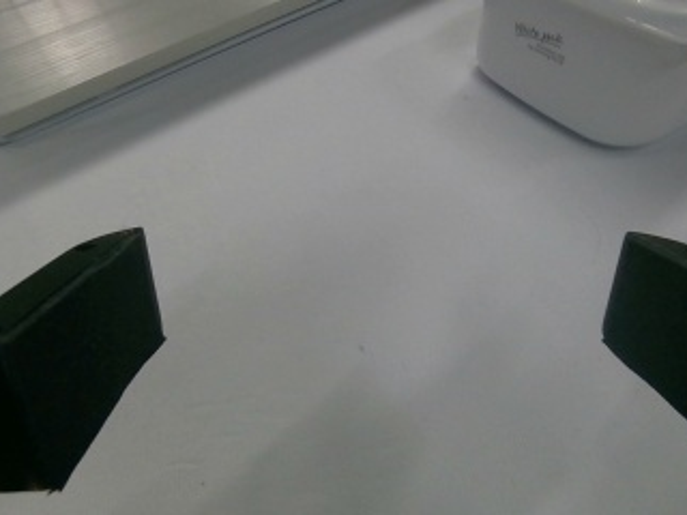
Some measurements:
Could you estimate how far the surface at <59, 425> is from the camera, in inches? Maybe 2.6 inches.
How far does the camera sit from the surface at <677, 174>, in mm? It's about 198 millimetres away.
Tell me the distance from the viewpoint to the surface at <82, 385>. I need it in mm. The surface at <82, 385> sits about 71 millimetres away.
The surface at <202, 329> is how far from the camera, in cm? Looks like 16.1 centimetres.
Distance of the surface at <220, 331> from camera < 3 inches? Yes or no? No.
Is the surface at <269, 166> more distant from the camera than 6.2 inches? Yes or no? Yes.
